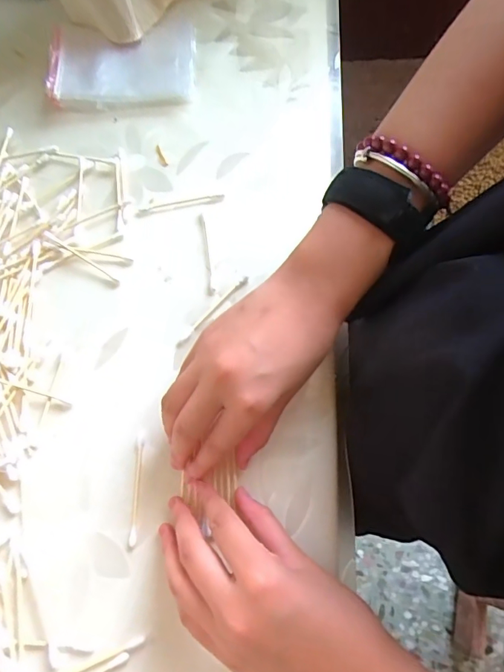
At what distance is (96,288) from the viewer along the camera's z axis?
13.54 inches

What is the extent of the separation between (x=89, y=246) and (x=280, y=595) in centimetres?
26.9

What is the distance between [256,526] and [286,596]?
5.5 cm

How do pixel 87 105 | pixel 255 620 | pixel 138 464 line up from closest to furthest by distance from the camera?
pixel 255 620 → pixel 138 464 → pixel 87 105

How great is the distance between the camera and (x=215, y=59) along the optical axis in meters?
0.402

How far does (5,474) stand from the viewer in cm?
29.6

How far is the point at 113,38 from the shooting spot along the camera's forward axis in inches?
16.05

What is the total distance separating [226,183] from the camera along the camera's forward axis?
0.366 metres

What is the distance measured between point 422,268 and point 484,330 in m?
0.059

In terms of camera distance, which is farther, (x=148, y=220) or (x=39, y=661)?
(x=148, y=220)

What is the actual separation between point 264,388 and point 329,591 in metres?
0.106

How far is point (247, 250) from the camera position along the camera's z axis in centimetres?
35.1

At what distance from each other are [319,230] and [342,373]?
11.2 cm

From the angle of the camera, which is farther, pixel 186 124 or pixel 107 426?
pixel 186 124

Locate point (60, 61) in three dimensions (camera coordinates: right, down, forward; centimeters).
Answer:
(-16.1, -23.1, 39.1)

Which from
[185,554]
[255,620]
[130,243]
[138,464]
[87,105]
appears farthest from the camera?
[87,105]

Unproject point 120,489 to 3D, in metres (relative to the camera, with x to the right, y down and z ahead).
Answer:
(-0.084, 0.099, 0.298)

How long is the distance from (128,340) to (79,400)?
5.3cm

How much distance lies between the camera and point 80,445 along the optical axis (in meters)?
0.306

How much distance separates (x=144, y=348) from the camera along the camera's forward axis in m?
0.328

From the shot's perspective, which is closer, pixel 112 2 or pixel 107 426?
pixel 107 426

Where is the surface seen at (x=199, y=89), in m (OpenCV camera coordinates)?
(-0.045, -0.210, 0.393)

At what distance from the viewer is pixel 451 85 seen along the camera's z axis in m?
0.233
